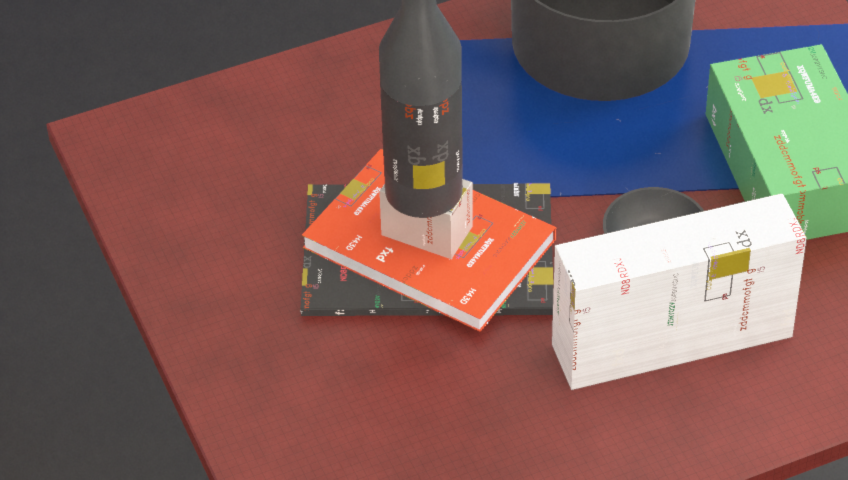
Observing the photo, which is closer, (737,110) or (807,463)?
(807,463)

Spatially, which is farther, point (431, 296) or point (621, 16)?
point (621, 16)

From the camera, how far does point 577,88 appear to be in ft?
8.42

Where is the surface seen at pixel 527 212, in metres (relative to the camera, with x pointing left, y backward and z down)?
(-0.105, -2.453, -0.028)

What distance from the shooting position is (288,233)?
2456 mm

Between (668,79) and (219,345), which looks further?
(668,79)

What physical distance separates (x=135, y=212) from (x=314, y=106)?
235mm

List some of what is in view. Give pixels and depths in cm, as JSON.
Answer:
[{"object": "box", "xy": [676, 290], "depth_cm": 224.6}]

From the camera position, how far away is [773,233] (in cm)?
224.8

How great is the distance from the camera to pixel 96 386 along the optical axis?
10.272 ft

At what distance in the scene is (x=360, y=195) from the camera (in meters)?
2.45

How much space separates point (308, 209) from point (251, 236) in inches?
2.52

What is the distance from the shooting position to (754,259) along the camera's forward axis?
2.25m

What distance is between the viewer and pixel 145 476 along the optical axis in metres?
3.03

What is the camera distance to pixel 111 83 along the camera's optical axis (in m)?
3.52

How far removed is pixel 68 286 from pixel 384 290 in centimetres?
97.0

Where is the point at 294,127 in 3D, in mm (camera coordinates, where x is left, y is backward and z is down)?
(137, -2560, -119)

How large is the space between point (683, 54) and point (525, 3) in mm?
189
